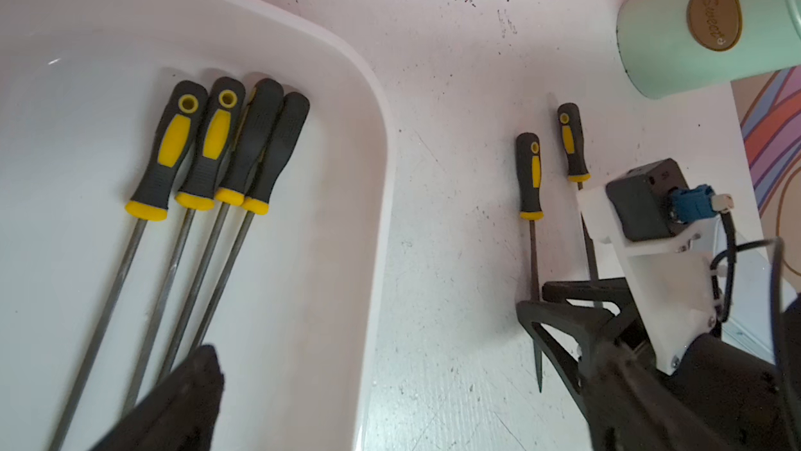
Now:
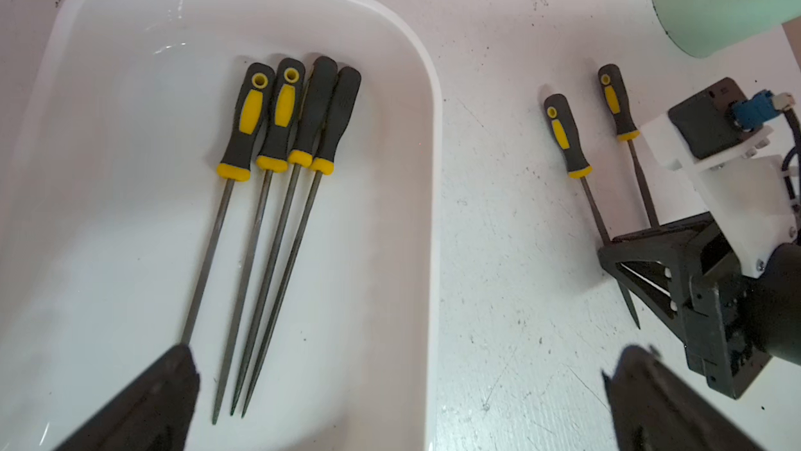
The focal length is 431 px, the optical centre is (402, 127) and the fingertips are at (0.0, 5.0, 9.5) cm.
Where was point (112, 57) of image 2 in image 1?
out of view
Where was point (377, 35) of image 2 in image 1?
[330, 65]
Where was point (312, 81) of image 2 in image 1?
[252, 106]
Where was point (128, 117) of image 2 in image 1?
[15, 135]
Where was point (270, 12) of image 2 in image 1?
[207, 27]
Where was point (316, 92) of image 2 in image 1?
[256, 120]
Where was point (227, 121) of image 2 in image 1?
[144, 148]
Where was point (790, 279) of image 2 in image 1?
[701, 375]
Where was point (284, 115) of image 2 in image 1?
[215, 145]
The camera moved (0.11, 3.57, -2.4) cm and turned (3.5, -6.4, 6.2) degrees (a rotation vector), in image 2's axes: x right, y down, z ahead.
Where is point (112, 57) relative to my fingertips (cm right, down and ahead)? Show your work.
In image 1: out of view, so can't triangulate
Depth ≈ 21.3 cm
Right of the camera ≈ -14.4 cm
Down from the camera ≈ -3.2 cm
From the fingertips = (right, down, depth) - fingertips = (-14.4, -3.2, 21.3) - (0.0, 5.0, 9.5) = (-14.4, -8.2, 11.8) cm
If I closed now, would that point be between the fingertips? no
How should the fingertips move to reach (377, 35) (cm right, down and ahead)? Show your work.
In image 1: (330, 65)
Lens distortion: small
With the camera's turn undone = (330, 65) rotated by (-3.5, 6.4, -6.2) degrees = (374, 98)
Parallax in y = 98 - 35 = 63 px
Pixels from centre = 98 - 127 = -29 px
Depth = (focal length × move down - pixels from centre × move ahead) / parallax = (431 × 3.57 - (-29) × (-2.4)) / 63 = (1538.67 - 69.6) / 63 = 1469.07 / 63 = 23.3 cm
Right of the camera ≈ -1.4 cm
Down from the camera ≈ -4.6 cm
From the fingertips = (right, down, depth) - fingertips = (-1.4, -4.6, 23.3) - (0.0, 5.0, 9.5) = (-1.4, -9.6, 13.8) cm
If I closed now, would that point be between the fingertips? no
